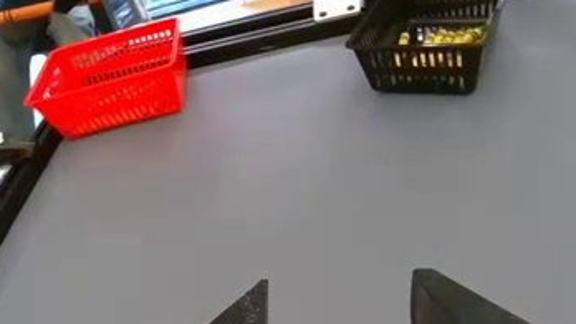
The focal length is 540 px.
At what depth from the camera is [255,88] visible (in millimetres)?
539

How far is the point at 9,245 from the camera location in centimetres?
42.7

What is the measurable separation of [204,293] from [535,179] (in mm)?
226

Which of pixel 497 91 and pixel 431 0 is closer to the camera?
pixel 497 91

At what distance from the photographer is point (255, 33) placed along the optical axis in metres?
0.609

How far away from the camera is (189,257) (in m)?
0.367

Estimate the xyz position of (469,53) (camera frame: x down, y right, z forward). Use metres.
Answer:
(-0.081, 0.137, 0.415)

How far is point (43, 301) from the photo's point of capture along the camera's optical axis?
36.3cm

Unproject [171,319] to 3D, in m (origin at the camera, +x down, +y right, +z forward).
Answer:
(0.098, -0.073, 0.324)

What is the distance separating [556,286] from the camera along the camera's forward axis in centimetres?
28.2

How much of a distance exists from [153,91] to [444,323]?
47.1 cm

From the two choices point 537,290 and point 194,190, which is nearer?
point 537,290

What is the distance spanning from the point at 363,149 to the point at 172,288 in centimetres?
17.9

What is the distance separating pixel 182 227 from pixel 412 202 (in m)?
0.167

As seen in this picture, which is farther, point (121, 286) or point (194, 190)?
point (194, 190)

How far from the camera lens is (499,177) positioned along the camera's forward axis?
0.359 m

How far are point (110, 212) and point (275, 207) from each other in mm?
142

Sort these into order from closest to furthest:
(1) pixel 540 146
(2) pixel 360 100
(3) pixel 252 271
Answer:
(3) pixel 252 271, (1) pixel 540 146, (2) pixel 360 100

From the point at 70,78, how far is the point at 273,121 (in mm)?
262

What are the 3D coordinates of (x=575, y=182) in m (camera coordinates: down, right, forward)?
(0.013, 0.181, 0.340)

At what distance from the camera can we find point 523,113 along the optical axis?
1.341ft

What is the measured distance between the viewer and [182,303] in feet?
1.095

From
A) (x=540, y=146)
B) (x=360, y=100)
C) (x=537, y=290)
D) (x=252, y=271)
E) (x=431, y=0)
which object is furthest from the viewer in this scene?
(x=431, y=0)
